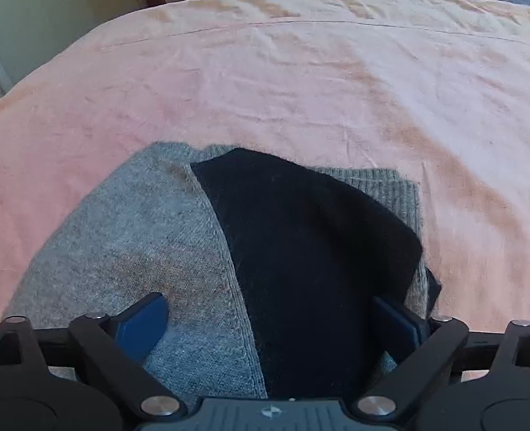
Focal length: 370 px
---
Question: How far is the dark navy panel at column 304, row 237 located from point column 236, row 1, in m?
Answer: Approx. 0.501 metres

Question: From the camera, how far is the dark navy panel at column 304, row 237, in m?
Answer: Approx. 0.150 metres

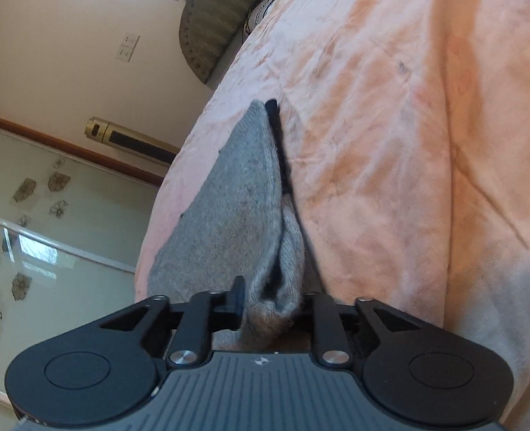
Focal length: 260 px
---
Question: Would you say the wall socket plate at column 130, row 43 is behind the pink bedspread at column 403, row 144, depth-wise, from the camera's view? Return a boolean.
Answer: True

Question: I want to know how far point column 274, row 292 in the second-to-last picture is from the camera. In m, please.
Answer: Approx. 0.132 metres

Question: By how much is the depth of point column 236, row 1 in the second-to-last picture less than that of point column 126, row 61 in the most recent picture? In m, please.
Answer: 0.620 metres

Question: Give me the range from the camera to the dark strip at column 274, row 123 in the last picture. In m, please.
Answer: Approx. 0.222 metres

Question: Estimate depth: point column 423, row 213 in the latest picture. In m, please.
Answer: Approx. 0.088 metres

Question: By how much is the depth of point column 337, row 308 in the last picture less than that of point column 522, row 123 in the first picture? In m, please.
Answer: 0.132 metres

